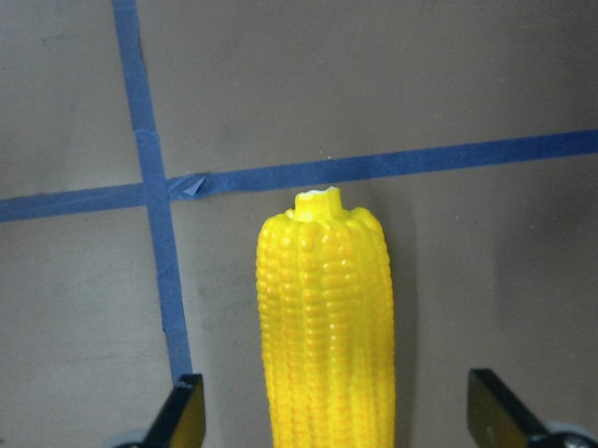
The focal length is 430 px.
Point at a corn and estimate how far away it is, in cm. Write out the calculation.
Position in the image: (324, 287)
Opposite edges: (261, 324), (392, 315)
Size in pixels = √((392 − 261)² + (324 − 315)²) = 131 px
Physical size ≈ 4.8 cm
Depth = focal length × physical size ÷ size in pixels = 430 × 4.8 ÷ 131 = 15.8 cm
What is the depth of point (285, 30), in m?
0.177
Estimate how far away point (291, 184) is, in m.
0.185
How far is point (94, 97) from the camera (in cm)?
18.2
